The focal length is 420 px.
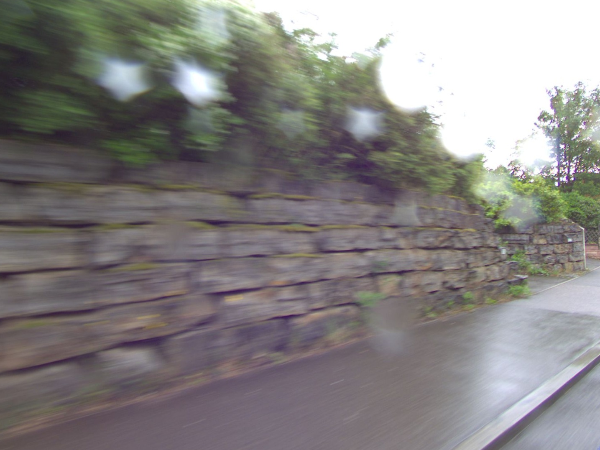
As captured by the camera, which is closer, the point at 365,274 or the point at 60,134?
the point at 60,134

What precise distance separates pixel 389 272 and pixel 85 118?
4.68 m

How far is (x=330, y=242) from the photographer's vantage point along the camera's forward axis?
5.65 metres

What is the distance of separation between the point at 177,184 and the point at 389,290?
3.78 metres

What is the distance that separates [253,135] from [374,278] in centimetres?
276

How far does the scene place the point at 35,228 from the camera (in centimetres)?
331

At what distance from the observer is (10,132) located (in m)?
3.32

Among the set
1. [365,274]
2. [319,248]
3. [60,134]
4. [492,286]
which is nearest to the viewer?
[60,134]

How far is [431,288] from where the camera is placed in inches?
292

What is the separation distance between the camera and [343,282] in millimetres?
5671

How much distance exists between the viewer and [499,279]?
9541 mm

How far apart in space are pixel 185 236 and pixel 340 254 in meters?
2.39

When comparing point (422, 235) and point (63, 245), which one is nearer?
point (63, 245)

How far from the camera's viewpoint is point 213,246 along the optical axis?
4.36 meters

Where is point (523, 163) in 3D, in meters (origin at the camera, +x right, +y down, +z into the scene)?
(14.05, -3.70, 26.46)

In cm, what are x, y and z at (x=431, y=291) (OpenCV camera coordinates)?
(232, 114, 739)

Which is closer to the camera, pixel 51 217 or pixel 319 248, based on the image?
pixel 51 217

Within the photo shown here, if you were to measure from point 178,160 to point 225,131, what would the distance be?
2.65ft

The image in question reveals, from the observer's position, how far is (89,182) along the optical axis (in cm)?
374

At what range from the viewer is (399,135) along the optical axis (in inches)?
252

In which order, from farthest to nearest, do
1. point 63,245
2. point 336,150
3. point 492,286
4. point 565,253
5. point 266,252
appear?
point 565,253 → point 492,286 → point 336,150 → point 266,252 → point 63,245

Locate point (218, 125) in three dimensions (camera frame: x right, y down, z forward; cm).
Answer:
(-87, -102, 440)

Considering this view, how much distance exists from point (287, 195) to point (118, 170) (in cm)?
207
